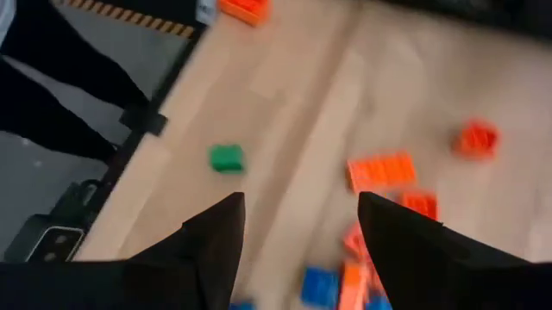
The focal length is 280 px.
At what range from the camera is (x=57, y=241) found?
27.3cm

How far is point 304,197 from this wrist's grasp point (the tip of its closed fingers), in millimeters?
188

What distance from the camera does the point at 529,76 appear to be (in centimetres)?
32.0

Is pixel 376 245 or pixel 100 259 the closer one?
pixel 376 245

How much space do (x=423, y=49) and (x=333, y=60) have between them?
0.364 ft

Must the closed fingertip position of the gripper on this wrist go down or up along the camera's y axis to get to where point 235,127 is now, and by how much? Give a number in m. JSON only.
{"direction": "up", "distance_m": 0.052}

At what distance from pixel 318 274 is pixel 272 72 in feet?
0.762

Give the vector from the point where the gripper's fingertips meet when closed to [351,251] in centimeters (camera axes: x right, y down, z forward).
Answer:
(6.1, 7.5, 16.5)

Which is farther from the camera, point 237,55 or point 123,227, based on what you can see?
point 237,55

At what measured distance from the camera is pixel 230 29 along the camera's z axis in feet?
1.210

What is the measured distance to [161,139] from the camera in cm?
32.8

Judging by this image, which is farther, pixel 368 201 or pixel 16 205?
pixel 16 205

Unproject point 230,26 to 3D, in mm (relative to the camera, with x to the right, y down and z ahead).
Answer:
(-64, -173, 371)

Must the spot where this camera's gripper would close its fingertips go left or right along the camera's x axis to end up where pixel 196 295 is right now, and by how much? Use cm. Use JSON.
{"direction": "left", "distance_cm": 2.9}

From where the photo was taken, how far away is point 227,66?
352 mm

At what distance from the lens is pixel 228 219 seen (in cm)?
8.2

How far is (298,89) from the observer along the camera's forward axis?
0.334m

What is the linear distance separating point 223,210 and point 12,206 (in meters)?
1.568

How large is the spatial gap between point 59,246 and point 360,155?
0.322 m

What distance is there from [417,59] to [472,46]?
0.070 meters

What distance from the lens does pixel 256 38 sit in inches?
14.22

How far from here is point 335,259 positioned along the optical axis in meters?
0.275

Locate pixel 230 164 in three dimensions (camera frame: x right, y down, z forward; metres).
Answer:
(-0.049, 0.009, 0.284)

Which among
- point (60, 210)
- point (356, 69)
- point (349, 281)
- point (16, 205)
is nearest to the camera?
point (349, 281)

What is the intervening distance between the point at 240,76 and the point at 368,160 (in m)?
0.183

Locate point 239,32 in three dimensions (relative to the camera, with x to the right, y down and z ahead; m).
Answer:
(-0.052, -0.163, 0.366)

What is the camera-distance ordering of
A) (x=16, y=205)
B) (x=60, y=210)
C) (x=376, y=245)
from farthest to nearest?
(x=16, y=205) → (x=60, y=210) → (x=376, y=245)
